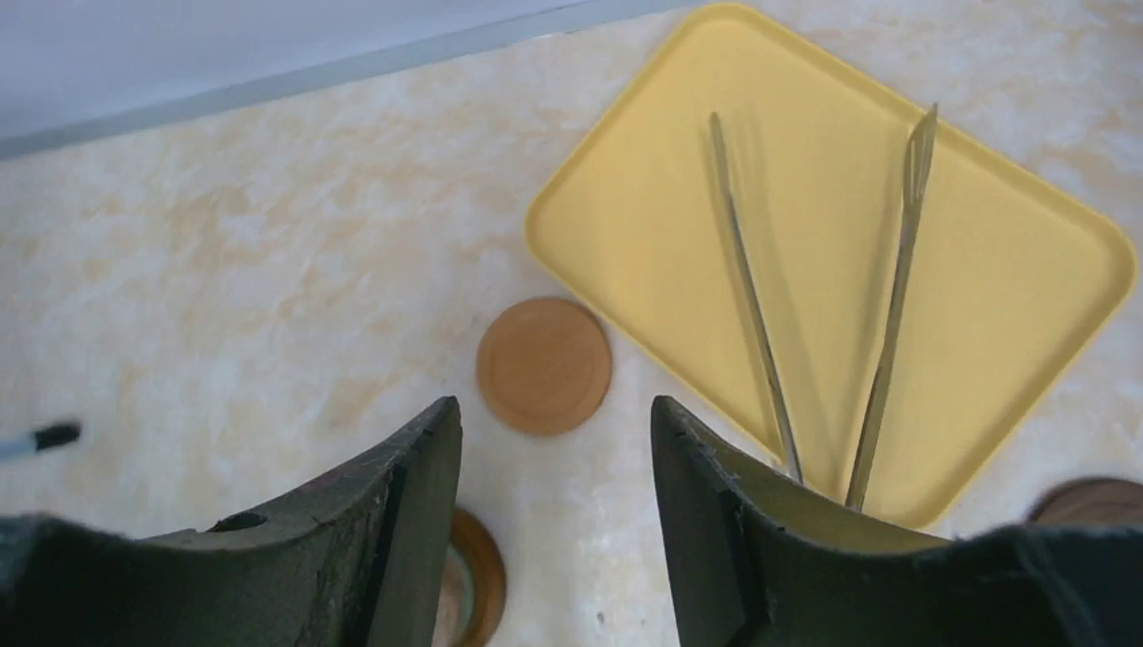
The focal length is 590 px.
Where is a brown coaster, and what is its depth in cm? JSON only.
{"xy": [545, 351], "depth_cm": 38.2}
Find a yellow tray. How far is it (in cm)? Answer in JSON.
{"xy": [1022, 279], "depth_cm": 33.5}
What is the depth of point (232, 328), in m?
0.44
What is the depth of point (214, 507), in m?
0.42
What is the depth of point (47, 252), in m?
0.49
